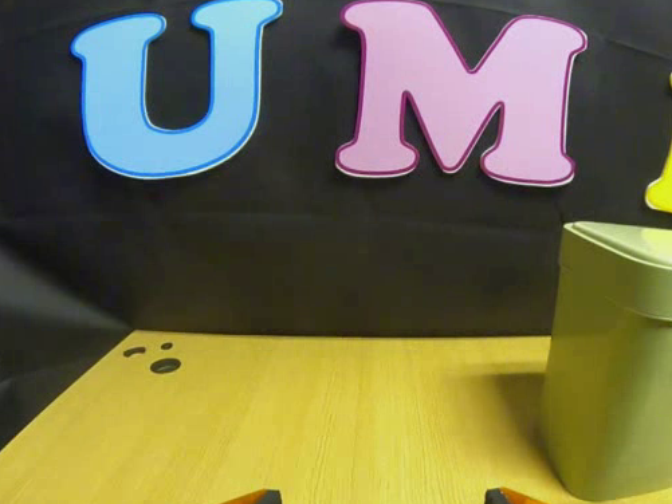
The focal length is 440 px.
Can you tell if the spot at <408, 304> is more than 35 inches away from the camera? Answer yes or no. No.
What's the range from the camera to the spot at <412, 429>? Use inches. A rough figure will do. Approximately 19 inches.
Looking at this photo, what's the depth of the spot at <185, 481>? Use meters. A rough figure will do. Roughly 0.38 meters from the viewpoint.
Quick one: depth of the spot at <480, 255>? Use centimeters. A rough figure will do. About 64 centimeters.
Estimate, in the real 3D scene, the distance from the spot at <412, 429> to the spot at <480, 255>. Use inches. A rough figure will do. Best guess: 13 inches.
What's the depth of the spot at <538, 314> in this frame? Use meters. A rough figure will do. That's 0.66 meters.
